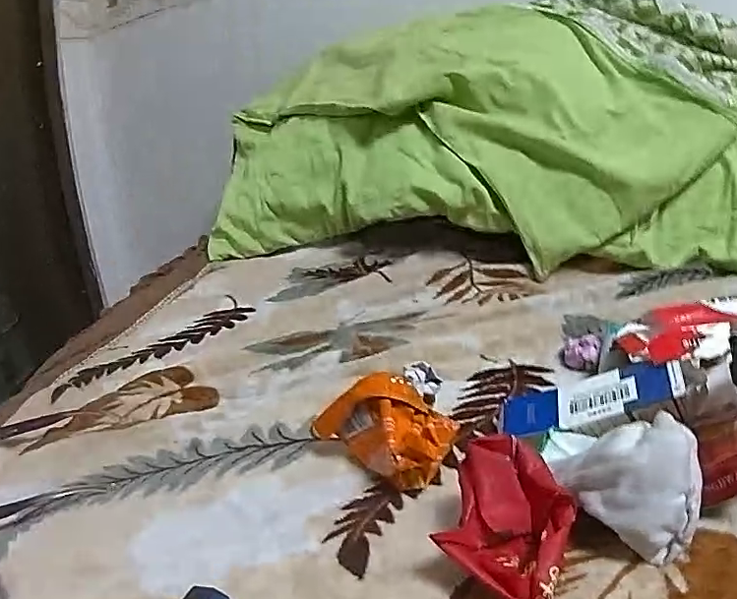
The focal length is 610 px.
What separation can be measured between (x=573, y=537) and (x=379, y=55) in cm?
69.0

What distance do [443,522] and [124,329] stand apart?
1.662ft

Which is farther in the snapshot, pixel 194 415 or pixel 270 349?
pixel 270 349

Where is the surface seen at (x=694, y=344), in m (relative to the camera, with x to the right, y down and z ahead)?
(0.187, 0.021, 0.313)

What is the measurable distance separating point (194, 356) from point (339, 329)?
139mm

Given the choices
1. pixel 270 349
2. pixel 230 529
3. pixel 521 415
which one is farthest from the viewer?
pixel 270 349

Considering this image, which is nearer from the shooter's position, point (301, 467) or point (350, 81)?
point (301, 467)

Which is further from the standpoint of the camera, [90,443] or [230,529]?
[90,443]

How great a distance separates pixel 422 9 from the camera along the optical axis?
0.956 metres

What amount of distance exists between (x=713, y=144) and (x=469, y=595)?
0.641 metres

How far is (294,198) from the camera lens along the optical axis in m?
0.773

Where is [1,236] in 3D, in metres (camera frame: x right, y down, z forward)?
(-0.641, -0.138, 0.912)

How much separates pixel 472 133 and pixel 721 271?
329mm

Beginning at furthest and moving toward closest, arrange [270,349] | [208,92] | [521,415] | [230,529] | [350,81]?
[208,92] > [350,81] > [270,349] > [521,415] > [230,529]

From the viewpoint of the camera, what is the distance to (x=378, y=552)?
272mm

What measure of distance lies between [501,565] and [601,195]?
1.639ft

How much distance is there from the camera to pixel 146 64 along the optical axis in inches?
42.30

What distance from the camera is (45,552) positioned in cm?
30.3

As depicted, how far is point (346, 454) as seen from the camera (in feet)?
1.186

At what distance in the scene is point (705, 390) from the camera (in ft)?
0.922

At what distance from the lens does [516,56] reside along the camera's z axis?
681 mm

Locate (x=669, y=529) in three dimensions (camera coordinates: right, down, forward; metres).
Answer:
(0.129, 0.097, 0.224)

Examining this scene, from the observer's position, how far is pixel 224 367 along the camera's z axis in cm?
51.4
